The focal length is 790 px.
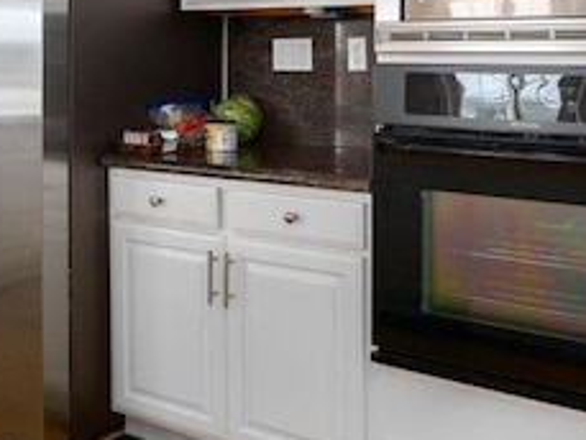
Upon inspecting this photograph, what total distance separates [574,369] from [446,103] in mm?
691

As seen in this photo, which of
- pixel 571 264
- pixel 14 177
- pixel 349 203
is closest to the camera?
pixel 571 264

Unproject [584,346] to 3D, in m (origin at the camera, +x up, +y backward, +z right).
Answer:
(-0.28, -1.75, 0.66)

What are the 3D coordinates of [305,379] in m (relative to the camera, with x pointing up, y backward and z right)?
(-0.43, -2.26, 0.05)

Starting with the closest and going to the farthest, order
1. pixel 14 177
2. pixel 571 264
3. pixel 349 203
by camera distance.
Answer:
pixel 571 264 < pixel 349 203 < pixel 14 177

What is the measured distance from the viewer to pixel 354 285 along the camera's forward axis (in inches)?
83.6

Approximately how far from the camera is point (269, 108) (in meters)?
2.91

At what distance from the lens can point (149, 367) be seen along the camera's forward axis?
2.62 metres

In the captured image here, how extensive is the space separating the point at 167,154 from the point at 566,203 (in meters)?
1.31

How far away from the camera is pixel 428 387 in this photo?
206cm

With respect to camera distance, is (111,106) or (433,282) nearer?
(433,282)

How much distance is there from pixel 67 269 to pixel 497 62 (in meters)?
1.45

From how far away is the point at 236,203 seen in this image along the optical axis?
231 cm

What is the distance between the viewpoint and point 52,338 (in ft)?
8.38

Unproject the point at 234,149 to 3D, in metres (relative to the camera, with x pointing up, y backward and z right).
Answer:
(0.23, -2.55, -0.18)

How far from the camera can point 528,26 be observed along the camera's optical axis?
1.76 meters

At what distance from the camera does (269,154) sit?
8.46 feet

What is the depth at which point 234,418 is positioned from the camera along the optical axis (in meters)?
2.44

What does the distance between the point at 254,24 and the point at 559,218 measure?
1.56m

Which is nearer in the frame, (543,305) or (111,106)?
(543,305)

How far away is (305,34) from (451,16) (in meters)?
0.99

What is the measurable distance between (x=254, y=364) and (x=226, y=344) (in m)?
0.11

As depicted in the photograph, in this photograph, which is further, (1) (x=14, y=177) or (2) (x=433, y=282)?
(1) (x=14, y=177)
